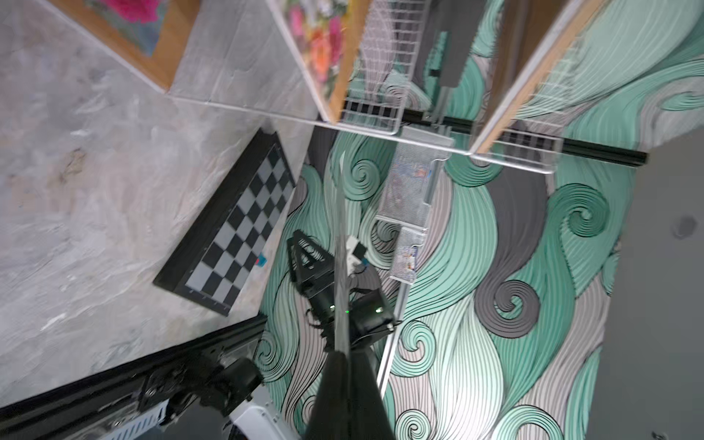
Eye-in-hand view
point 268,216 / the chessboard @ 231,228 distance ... 13 centimetres
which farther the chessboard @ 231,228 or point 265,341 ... Point 265,341
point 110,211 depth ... 32 centimetres
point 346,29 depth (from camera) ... 24 centimetres
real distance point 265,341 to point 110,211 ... 64 centimetres
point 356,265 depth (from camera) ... 48 centimetres
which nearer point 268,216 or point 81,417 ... Point 81,417
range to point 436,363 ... 73 centimetres
